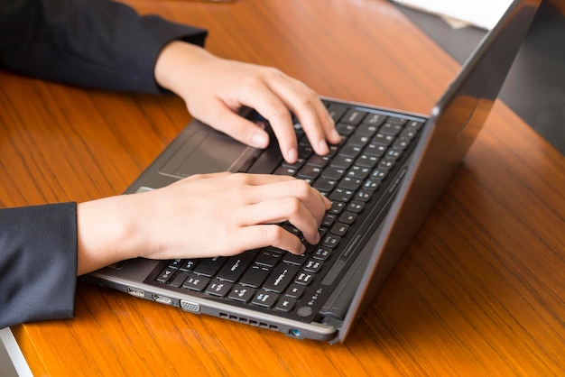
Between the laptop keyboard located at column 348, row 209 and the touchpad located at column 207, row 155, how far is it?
15.6 cm
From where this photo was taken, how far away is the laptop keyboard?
107.0 cm
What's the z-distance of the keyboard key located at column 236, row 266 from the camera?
100.5 cm
